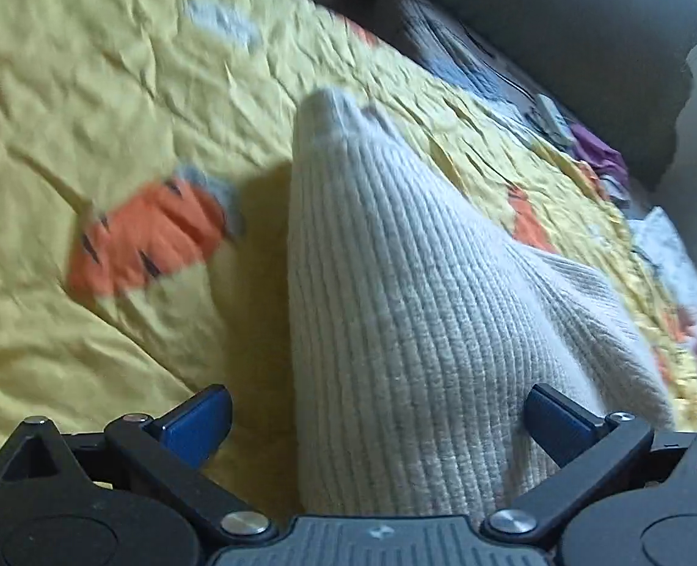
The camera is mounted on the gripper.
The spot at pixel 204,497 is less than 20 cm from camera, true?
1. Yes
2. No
1
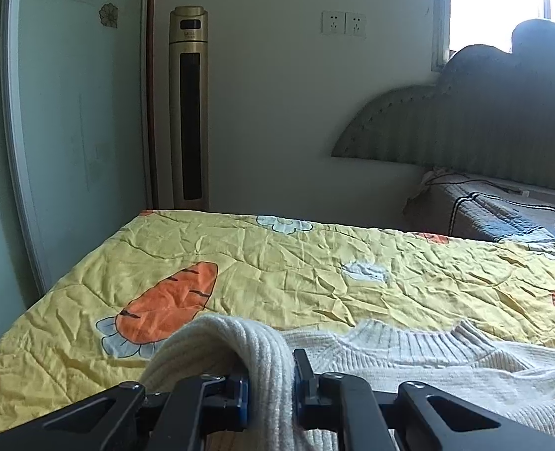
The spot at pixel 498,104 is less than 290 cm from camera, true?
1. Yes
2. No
1
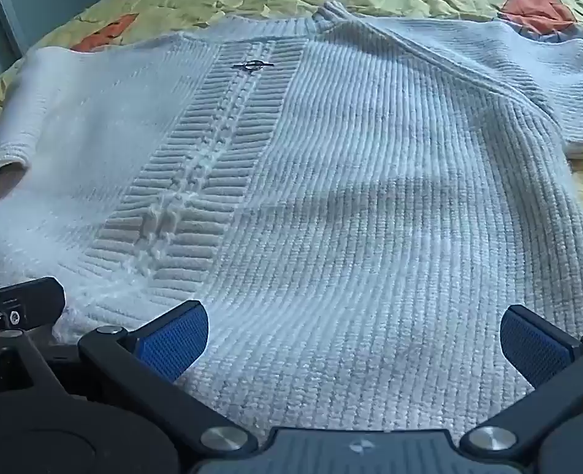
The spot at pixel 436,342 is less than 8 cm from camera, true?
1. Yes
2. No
2
